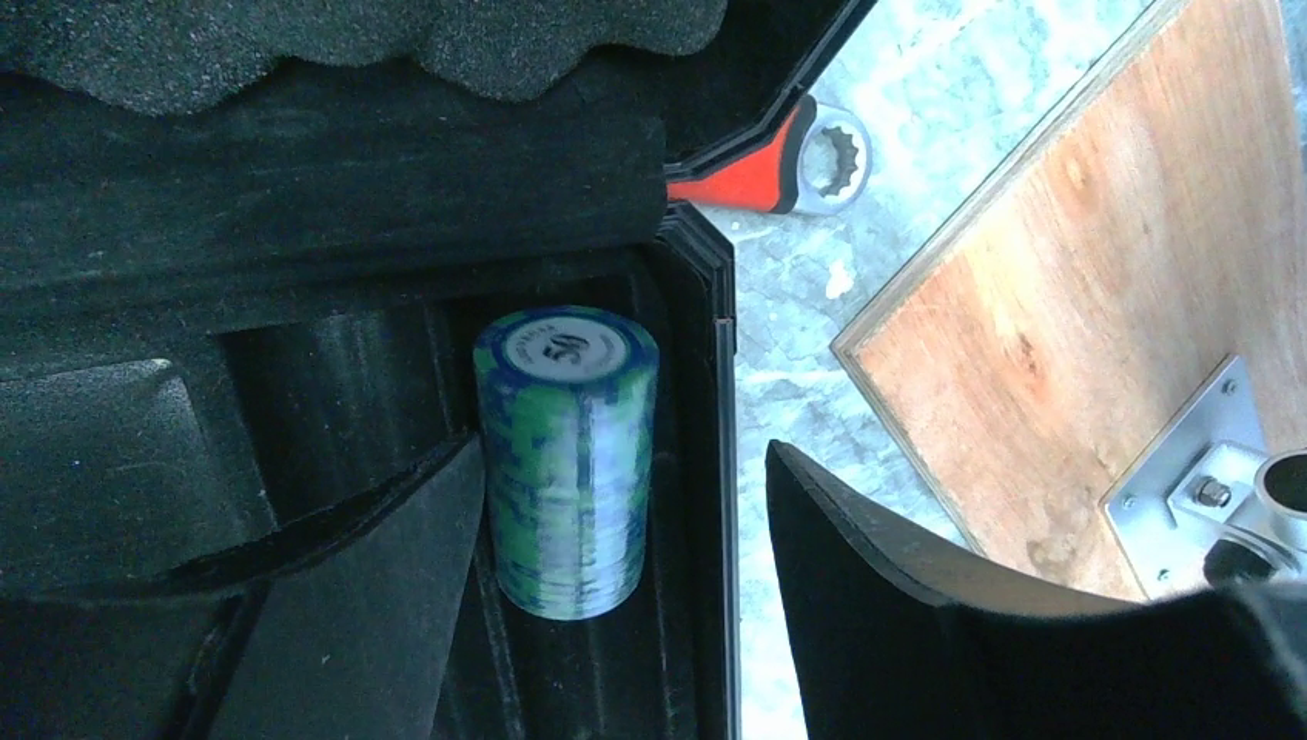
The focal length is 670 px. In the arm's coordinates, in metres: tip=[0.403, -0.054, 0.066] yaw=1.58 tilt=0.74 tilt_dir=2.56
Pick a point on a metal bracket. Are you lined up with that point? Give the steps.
Metal bracket: at (1209, 446)
Spot straight below the gripper: (624, 452)
Gap right in the picture: about 0.327 m
Gap up in the picture: about -0.067 m
Picture right, in the arm's axes = (cos(yaw), sin(yaw)) = (cos(1.58), sin(1.58)) = (-0.009, 1.000)
Picture up, in the arm's axes = (-sin(yaw), cos(yaw)) = (-1.000, -0.009)
Move = gap right * picture right + gap up * picture up = 0.327 * (-0.009, 1.000) + (-0.067) * (-1.000, -0.009) = (0.064, 0.328) m
New position = tip + move = (0.403, -0.054) + (0.064, 0.328) = (0.467, 0.274) m
Distance to move = sqrt(0.064^2 + 0.328^2) = 0.334 m
Lined up (within 0.02 m)? 0.334 >= 0.02, so no
